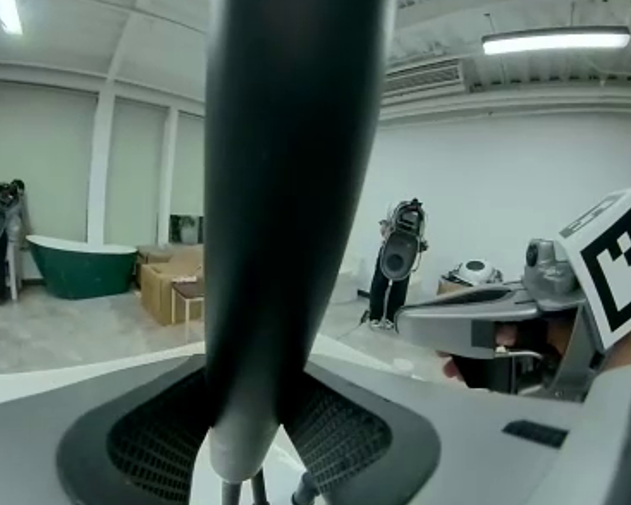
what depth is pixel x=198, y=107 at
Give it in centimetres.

318.2

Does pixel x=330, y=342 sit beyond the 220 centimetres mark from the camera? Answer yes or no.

no

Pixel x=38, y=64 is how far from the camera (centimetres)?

132.3

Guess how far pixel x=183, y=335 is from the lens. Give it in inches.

79.0

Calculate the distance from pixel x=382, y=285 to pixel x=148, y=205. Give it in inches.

122.6

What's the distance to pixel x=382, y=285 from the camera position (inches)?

106.8

